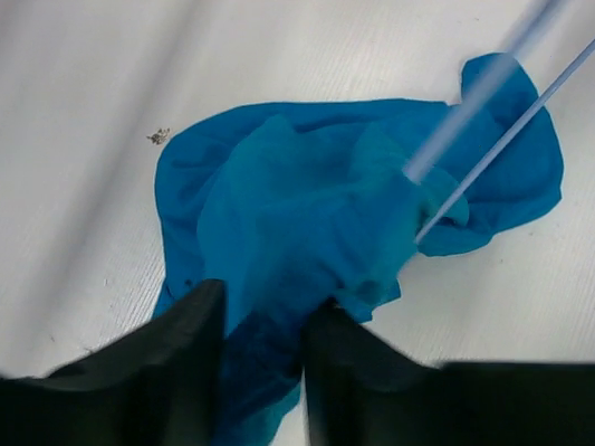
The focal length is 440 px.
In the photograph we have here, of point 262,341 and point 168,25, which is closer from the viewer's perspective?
point 262,341

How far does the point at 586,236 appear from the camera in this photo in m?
0.385

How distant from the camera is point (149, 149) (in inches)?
14.97

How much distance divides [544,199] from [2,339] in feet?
1.541

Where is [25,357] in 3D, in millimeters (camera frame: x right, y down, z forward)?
(-233, 114, 355)

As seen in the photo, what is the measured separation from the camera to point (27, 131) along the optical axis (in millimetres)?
379

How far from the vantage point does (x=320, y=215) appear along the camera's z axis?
126 mm

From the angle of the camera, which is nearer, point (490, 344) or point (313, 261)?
point (313, 261)

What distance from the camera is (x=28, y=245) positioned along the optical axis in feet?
1.203

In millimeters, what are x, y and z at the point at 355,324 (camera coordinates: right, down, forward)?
(14, 24, 102)

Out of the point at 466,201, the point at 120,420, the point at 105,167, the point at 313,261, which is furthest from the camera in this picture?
the point at 105,167

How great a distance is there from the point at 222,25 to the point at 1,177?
23.9cm

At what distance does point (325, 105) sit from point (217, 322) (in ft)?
0.944

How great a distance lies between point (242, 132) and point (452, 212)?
0.177m

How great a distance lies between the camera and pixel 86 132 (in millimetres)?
380

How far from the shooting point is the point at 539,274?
0.380 m

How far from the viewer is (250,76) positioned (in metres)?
0.391

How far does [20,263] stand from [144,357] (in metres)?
0.355

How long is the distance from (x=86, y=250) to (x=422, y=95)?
1.063 ft

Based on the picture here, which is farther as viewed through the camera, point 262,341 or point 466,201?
point 466,201

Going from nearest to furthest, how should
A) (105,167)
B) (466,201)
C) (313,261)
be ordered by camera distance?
(313,261)
(466,201)
(105,167)

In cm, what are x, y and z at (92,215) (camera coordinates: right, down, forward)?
(-17.9, -0.7, 37.2)

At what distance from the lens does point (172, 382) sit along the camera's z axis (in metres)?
0.072
